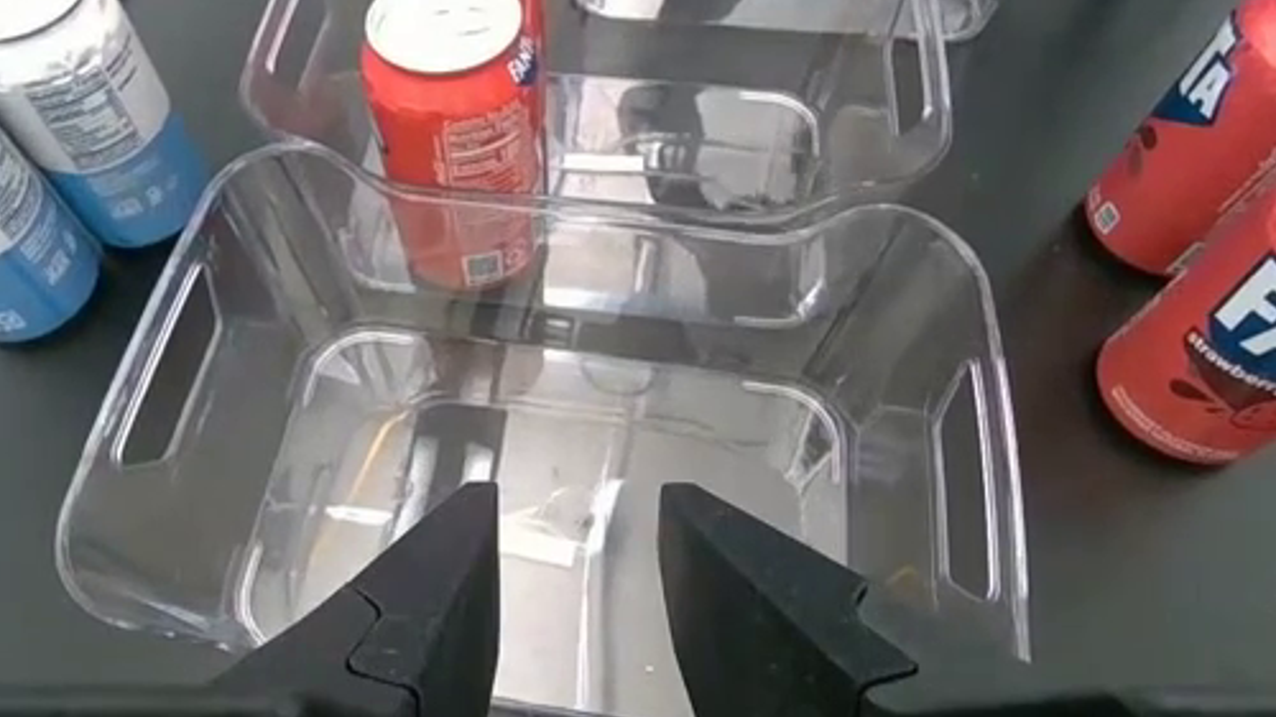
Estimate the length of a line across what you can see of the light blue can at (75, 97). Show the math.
Real size ~ 6.2 cm
Endpoints: (19, 141), (142, 46)
Size in the image = sqrt((142 - 19)**2 + (141 - 46)**2) = 155 px
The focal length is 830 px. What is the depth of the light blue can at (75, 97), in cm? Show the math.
Depth = focal length * real size / size in the image = 830 * 6.2 / 155 = 33.2 cm
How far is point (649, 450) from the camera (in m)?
0.344
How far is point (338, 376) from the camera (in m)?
0.362
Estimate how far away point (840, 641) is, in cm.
6.4
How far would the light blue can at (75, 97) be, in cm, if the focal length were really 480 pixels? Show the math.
Depth = focal length * real size / size in the image = 480 * 6.2 / 155 = 19.2 cm
